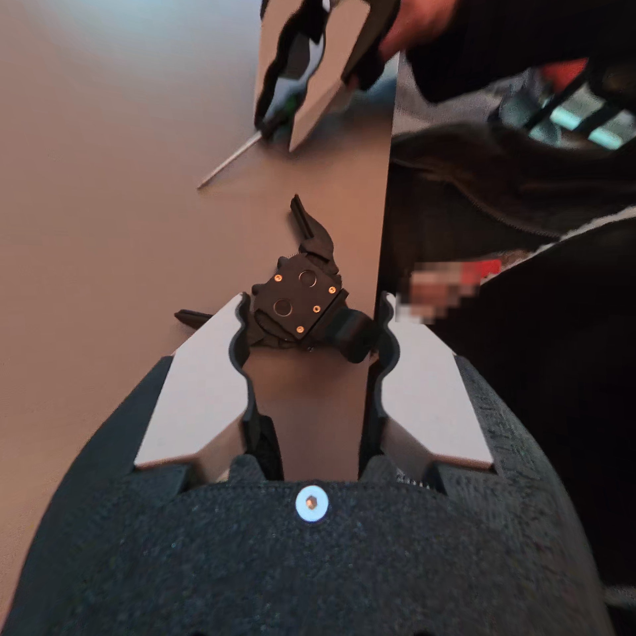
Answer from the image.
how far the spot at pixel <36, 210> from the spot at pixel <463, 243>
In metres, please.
Roughly 0.357 metres
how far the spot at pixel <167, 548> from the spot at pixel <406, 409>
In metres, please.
Roughly 0.058 metres
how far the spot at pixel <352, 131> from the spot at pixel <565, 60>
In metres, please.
Roughly 0.196 metres
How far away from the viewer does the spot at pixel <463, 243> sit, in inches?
Roughly 10.7 inches
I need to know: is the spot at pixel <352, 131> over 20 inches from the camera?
No
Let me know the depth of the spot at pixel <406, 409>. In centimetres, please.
Roughly 7.2 centimetres
